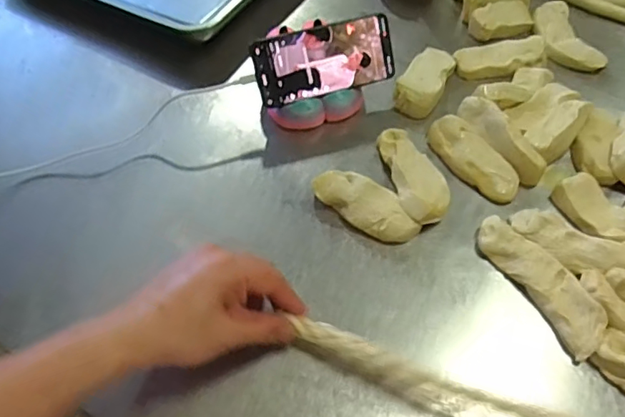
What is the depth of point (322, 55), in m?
0.61
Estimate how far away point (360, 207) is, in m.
0.53
